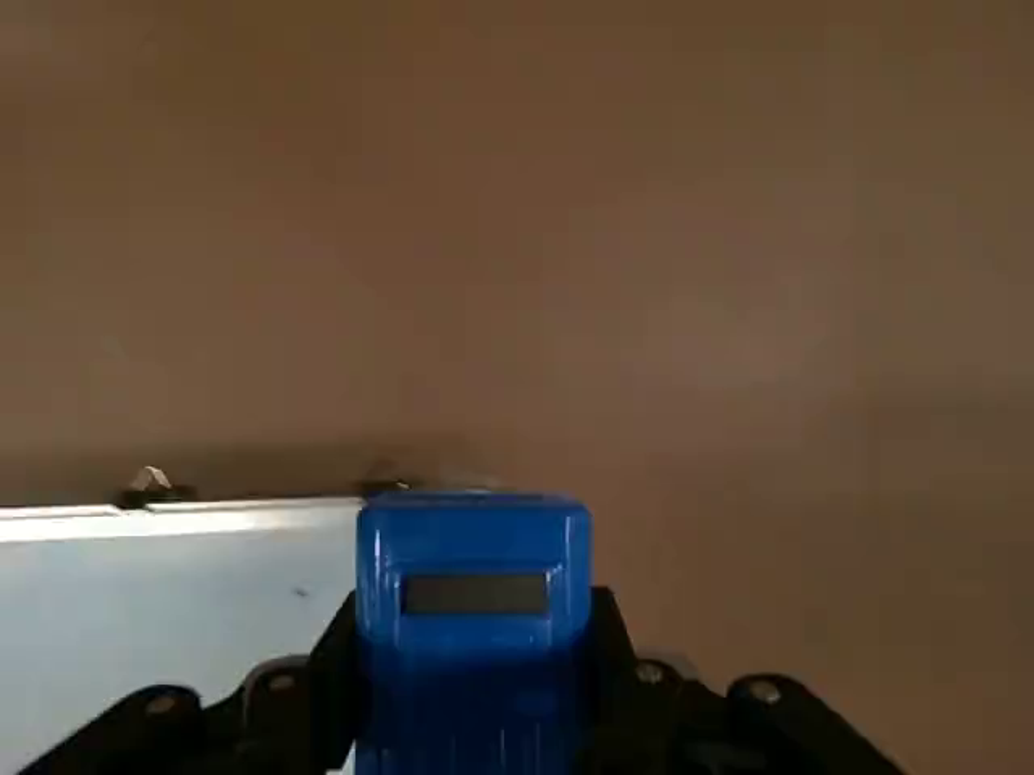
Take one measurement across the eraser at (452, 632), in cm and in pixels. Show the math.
Actual size: about 4.7 cm
Edges: (357, 632), (584, 632)
Apparent size = 584 - 357 = 227 px
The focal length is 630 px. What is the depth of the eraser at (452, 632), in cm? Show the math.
Distance = focal length * actual size / apparent size = 630 * 4.7 / 227 = 13.0 cm
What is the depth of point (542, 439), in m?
0.324
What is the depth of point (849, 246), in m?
0.335
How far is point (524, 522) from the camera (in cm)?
13.3
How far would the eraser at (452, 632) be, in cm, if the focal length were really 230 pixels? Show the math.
Distance = focal length * actual size / apparent size = 230 * 4.7 / 227 = 4.8 cm
